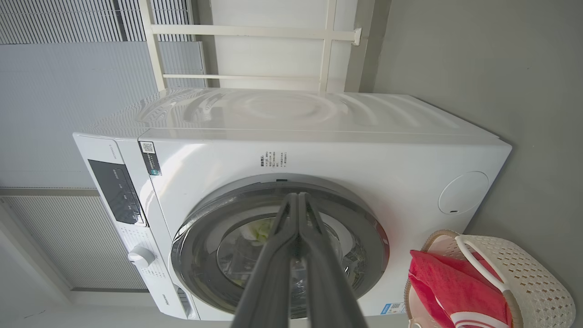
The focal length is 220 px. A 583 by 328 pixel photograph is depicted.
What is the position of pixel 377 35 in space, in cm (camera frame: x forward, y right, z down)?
(92.1, 36.4, -54.5)

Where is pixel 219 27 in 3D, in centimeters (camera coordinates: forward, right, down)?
(82.7, -26.6, -52.1)

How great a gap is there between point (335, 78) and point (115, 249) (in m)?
1.636

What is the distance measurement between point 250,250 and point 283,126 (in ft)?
1.008

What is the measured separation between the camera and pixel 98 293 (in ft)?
4.955

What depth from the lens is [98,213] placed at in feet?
4.033

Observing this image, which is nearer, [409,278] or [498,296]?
[498,296]

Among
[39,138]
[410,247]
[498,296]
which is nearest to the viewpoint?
[498,296]

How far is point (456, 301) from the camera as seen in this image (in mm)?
368

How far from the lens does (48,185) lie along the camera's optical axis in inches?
47.21

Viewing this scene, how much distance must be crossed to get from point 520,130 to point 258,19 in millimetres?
985

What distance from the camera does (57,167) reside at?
115.2 centimetres

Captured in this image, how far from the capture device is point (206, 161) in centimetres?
37.3

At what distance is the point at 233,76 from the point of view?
1.005 metres

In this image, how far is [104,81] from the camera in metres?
0.990

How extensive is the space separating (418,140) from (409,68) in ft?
1.665

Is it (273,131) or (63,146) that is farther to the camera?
(63,146)

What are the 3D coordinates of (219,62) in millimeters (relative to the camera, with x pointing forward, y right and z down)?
(986, -315, -457)

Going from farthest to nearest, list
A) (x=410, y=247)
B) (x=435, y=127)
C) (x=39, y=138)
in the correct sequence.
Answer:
(x=39, y=138) > (x=410, y=247) > (x=435, y=127)

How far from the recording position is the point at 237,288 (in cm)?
55.1

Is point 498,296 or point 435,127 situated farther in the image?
point 435,127

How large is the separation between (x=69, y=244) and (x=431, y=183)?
1.898 m

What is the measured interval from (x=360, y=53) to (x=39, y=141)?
5.376ft
